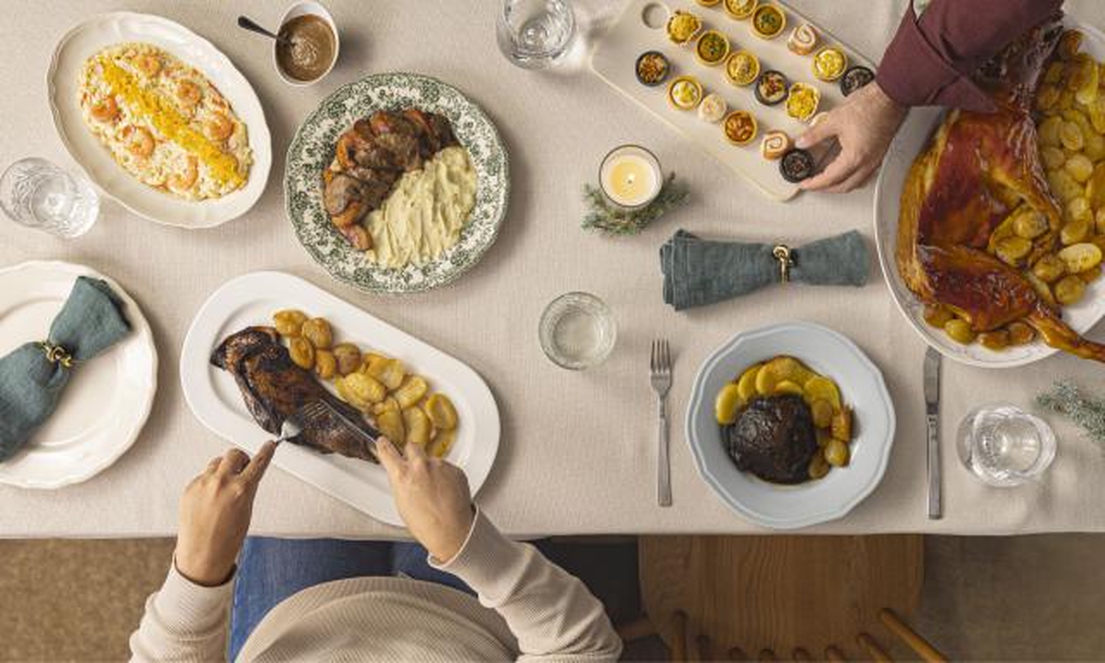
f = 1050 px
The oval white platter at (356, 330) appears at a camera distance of 1.27 m.
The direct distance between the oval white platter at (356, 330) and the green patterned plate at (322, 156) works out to 0.21 m.
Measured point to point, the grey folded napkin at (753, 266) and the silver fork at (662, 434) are 0.23 m apart.
